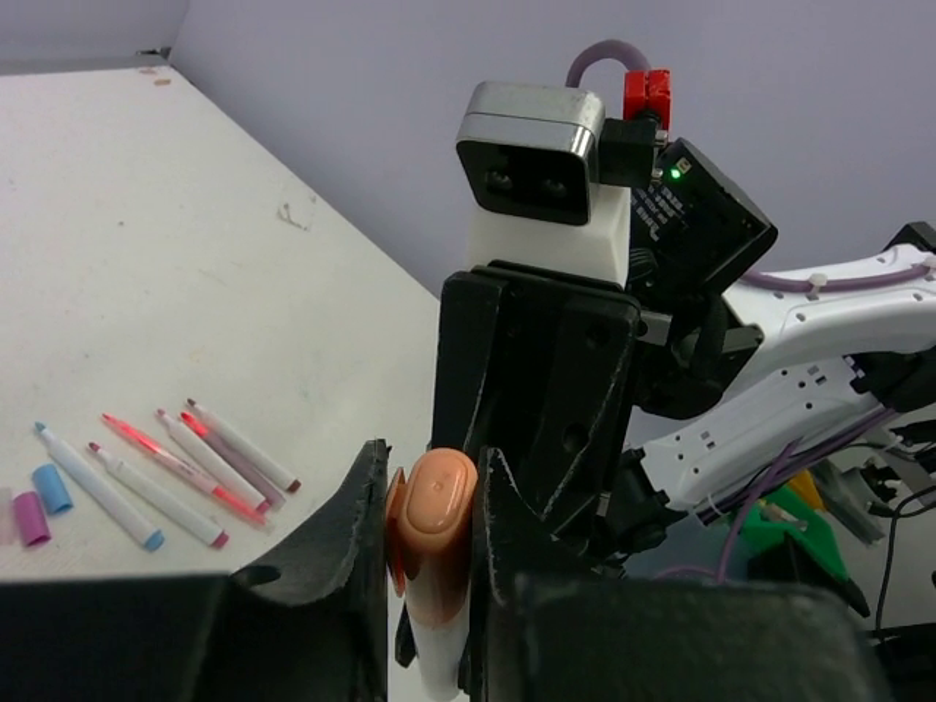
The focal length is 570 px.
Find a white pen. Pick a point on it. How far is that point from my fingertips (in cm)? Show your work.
Where the fingertips would meet: at (445, 449), depth: about 14.8 cm
White pen: at (63, 454), depth: about 36.5 cm
Forward = object depth - fingertip depth = 36.5 - 14.8 = 21.7 cm
Right of the fingertips: about -26.0 cm
Down from the fingertips: about 4.0 cm
Total distance = sqrt(forward^2 + right^2 + down^2) = sqrt(21.7^2 + (-26.0)^2 + 4.0^2) = 34.1 cm
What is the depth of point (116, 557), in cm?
35.6
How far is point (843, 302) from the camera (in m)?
0.358
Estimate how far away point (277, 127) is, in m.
0.801
